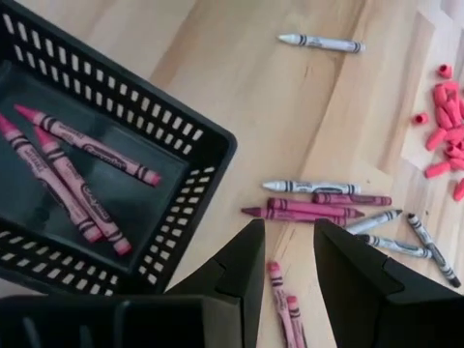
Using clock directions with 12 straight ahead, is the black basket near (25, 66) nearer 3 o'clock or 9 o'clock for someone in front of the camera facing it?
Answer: 3 o'clock
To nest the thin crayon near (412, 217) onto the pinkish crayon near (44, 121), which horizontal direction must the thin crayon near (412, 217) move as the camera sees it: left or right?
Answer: Left
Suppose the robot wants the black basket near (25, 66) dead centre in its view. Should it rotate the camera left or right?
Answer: Left
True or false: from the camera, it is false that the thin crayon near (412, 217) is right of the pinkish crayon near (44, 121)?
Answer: False
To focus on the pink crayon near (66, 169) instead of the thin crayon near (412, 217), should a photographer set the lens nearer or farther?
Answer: Nearer
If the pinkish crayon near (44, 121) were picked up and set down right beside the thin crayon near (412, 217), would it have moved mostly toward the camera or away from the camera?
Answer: Away from the camera
